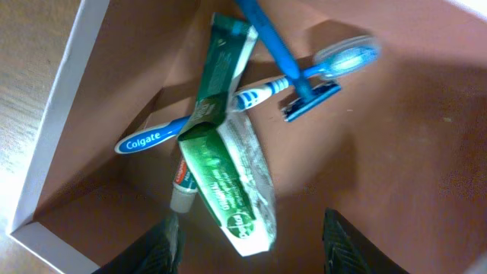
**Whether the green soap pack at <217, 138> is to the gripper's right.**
No

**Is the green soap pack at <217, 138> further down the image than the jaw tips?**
No

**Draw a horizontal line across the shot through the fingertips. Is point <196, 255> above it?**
No

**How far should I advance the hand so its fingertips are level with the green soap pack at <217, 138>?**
3.5 centimeters

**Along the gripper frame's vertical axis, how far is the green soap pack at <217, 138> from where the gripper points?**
Up: 2.1 centimeters

